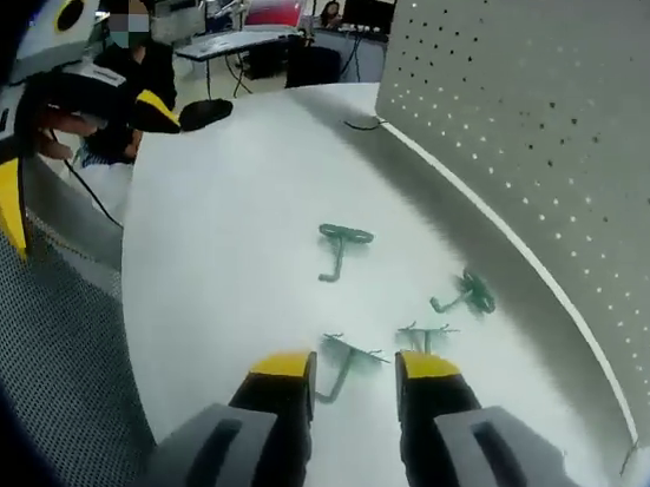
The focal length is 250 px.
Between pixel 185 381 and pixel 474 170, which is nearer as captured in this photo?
pixel 185 381

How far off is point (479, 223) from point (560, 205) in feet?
0.321

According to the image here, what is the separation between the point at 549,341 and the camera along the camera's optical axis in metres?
0.150

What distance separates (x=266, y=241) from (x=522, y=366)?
9.64 inches

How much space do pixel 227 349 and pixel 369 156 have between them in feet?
0.869

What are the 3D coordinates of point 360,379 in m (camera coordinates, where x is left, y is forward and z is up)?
(-0.021, 0.144, -0.088)

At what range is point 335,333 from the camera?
163mm

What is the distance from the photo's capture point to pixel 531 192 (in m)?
0.183

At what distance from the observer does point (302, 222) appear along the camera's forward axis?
223 millimetres

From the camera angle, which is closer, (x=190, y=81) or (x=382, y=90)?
(x=382, y=90)

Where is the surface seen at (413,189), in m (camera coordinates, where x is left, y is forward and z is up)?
(-0.098, 0.262, 0.061)

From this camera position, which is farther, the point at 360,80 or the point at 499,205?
the point at 360,80

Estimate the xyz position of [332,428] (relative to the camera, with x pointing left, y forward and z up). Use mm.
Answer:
(-1, 123, -114)

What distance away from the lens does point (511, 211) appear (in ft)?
0.702

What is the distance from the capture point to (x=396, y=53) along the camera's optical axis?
26.2 centimetres

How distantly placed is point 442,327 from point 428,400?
0.117 metres

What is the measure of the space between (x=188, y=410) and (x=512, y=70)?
0.386m

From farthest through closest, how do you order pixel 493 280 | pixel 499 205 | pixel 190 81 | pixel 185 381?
1. pixel 190 81
2. pixel 499 205
3. pixel 493 280
4. pixel 185 381

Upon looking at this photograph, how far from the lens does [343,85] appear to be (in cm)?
48.8

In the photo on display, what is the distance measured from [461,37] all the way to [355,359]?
12.85 inches

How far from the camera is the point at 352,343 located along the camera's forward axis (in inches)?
6.25

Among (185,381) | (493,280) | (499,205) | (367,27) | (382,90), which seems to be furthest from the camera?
(367,27)

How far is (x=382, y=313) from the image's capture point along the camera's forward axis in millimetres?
173
